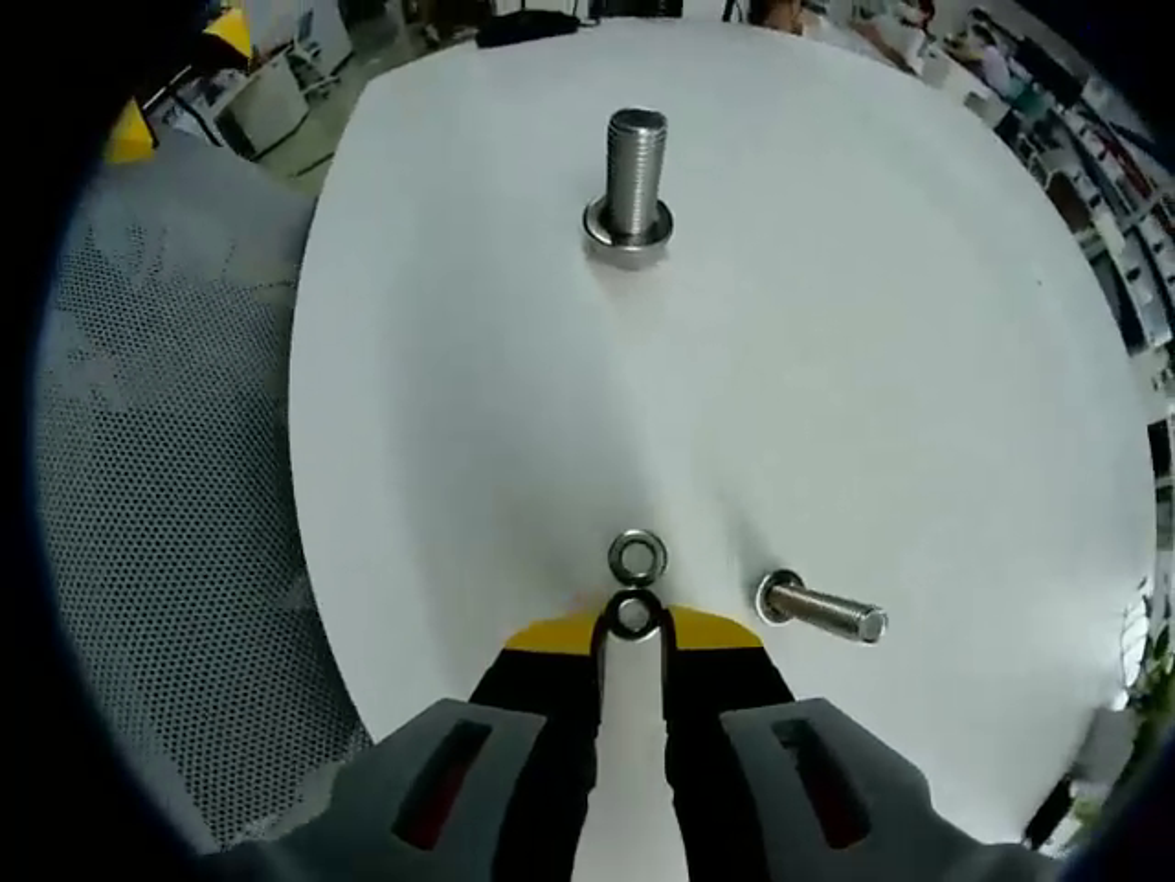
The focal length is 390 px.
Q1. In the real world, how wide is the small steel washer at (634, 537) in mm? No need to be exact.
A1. 20 millimeters

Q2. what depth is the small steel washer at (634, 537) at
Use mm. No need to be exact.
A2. 131 millimeters

